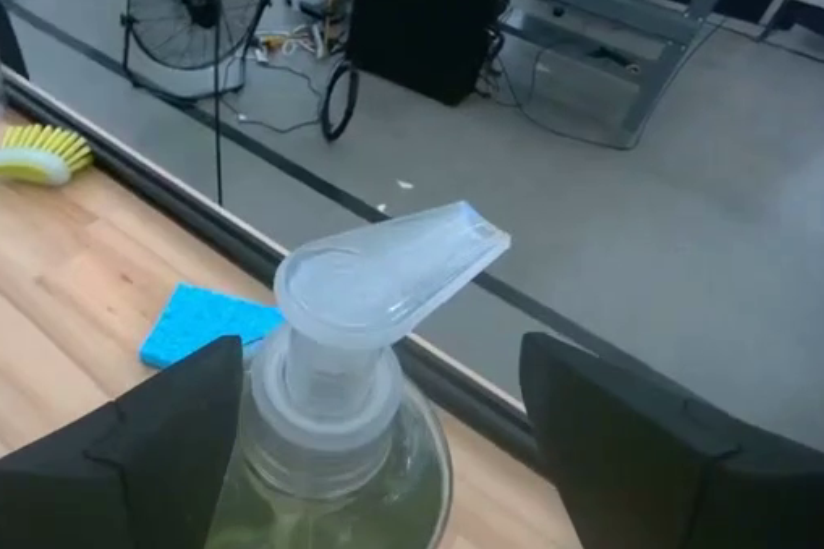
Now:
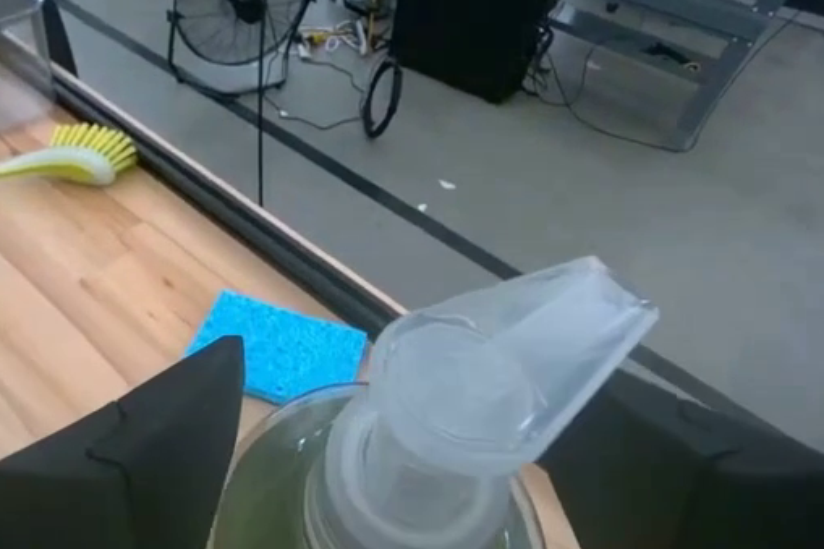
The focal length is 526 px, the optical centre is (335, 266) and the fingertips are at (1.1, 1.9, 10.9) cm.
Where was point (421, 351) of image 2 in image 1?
[316, 271]
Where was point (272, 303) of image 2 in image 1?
[230, 294]
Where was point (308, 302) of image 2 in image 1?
[264, 292]
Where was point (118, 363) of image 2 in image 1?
[78, 357]
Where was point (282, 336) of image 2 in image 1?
[240, 324]
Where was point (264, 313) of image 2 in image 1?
[222, 304]
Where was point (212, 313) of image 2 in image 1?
[170, 305]
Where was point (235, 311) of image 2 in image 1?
[193, 303]
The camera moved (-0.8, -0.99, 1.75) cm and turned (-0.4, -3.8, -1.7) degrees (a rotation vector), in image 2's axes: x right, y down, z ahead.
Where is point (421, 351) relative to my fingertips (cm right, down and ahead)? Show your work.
Match in image 1: (316, 271)
Lens distortion: small
With the camera's turn undone = (316, 271) rotated by (0.4, 3.8, 1.7) degrees = (351, 267)
Shift in y = 267 − 351 = -84 px
Pixels from centre = 267 − 266 = 1 px
Depth = (focal length × move down − pixels from centre × move ahead) ÷ shift = (526 × (-0.99) − 1 × 1.75) ÷ (-84) = (-520.74 − 1.75) ÷ (-84) = -522.49 ÷ (-84) = 6.2 cm
Right of the camera = (x − centre x) × depth ÷ focal length = (421 − 335) × 6.2 ÷ 526 = 1.0 cm
Down from the camera = (y − centre y) × depth ÷ focal length = (351 − 266) × 6.2 ÷ 526 = 1.0 cm
Offset = (right, down, depth) − fingertips = (1.0, 1.0, 6.2) − (1.1, 1.9, 10.9) = (-0.1, -0.9, -4.7) cm
If I closed now, would that point be between the fingertips? no
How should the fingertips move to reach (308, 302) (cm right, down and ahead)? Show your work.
Match in image 1: (264, 292)
Lens distortion: small
With the camera's turn undone = (264, 292) rotated by (0.4, 3.8, 1.7) degrees = (299, 287)
Shift in y = 287 − 302 = -15 px
Pixels from centre = 287 − 266 = 21 px
Depth = (focal length × move down − pixels from centre × move ahead) ÷ shift = (526 × (-0.99) − 21 × 1.75) ÷ (-15) = (-520.74 − 36.75) ÷ (-15) = -557.49 ÷ (-15) = 37.2 cm
Right of the camera = (x − centre x) × depth ÷ focal length = (308 − 335) × 37.2 ÷ 526 = -1.9 cm
Down from the camera = (y − centre y) × depth ÷ focal length = (302 − 266) × 37.2 ÷ 526 = 2.5 cm
Offset = (right, down, depth) − fingertips = (-1.9, 2.5, 37.2) − (1.1, 1.9, 10.9) = (-3.0, 0.6, 26.3) cm
If I closed now, would that point be between the fingertips? no
